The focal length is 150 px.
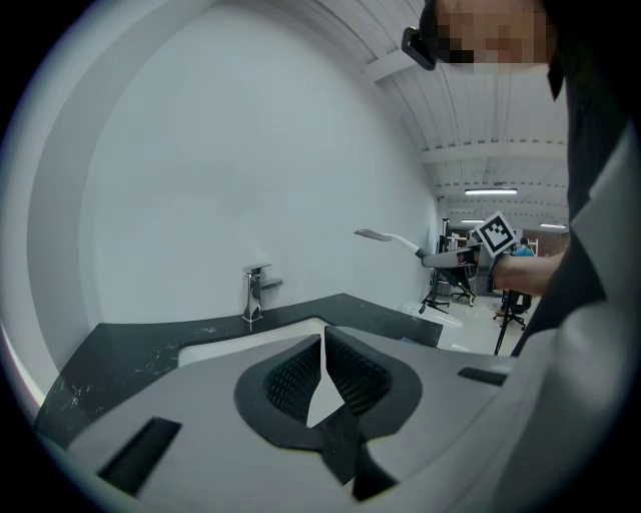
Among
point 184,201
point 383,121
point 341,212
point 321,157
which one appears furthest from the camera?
point 383,121

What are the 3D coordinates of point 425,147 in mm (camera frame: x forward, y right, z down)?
(1627, 1478, -1544)

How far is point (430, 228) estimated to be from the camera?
6.124ft

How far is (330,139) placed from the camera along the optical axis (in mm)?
623

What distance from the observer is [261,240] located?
48.5cm

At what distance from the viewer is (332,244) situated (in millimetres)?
691

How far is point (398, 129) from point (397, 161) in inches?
18.30

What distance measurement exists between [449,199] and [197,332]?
3.769 meters

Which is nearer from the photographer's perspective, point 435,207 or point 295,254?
point 295,254

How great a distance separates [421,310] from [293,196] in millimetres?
1686

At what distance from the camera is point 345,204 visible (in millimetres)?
724

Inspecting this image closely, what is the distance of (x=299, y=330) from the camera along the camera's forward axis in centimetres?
47.0

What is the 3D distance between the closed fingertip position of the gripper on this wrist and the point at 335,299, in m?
0.600

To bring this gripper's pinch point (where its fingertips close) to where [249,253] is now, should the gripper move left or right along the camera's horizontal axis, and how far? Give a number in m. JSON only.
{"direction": "left", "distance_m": 0.239}

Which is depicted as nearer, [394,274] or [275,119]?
[275,119]

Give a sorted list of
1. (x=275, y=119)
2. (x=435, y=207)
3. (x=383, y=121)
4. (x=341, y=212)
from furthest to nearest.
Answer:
(x=435, y=207), (x=383, y=121), (x=341, y=212), (x=275, y=119)

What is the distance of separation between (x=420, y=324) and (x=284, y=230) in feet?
2.100

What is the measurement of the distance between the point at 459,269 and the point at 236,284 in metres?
0.596

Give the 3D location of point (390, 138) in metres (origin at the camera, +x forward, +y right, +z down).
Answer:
(1.029, 0.583, -0.997)

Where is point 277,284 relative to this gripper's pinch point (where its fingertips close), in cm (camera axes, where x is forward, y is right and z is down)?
(40.7, -16.1, 4.6)

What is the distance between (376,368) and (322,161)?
725 millimetres

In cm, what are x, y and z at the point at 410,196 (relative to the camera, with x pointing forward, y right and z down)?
(129.9, 86.7, -57.8)

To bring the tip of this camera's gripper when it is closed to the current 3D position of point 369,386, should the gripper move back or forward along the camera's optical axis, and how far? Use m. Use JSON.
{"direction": "back", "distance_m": 0.049}

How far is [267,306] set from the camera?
51.9cm

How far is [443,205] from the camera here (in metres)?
2.461

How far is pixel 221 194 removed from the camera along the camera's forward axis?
0.384 m

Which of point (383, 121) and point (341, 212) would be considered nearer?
point (341, 212)
